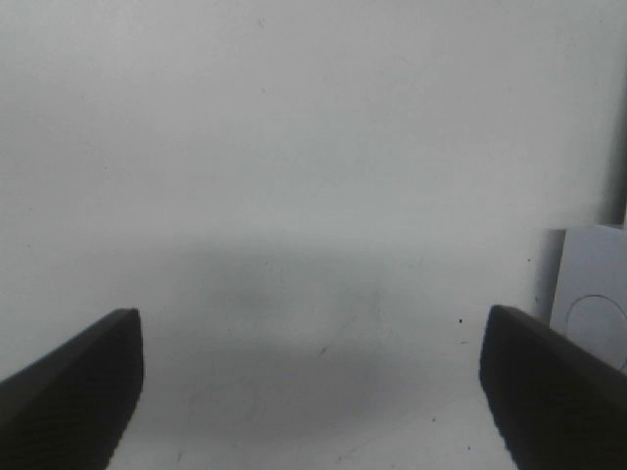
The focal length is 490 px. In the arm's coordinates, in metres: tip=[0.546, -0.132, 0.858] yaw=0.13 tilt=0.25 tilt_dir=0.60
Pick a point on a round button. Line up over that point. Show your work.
Round button: at (595, 320)
Spot straight below the gripper: (255, 227)
Gap right in the picture ≈ 0.150 m
Gap up in the picture ≈ -0.041 m
Picture right, in the arm's axes = (cos(yaw), sin(yaw)) = (cos(0.13), sin(0.13)) = (0.992, 0.130)
Picture up, in the arm's axes = (-sin(yaw), cos(yaw)) = (-0.130, 0.992)
Move = gap right × picture right + gap up × picture up = 0.150 × (0.992, 0.130) + (-0.041) × (-0.130, 0.992) = (0.154, -0.021) m
New position = tip + move = (0.546, -0.132) + (0.154, -0.021) = (0.700, -0.153) m
Length of the move = √(0.154² + (-0.021)²) = 0.155 m
Lined up before moving (within 0.02 m)? 0.155 ≥ 0.02, so no
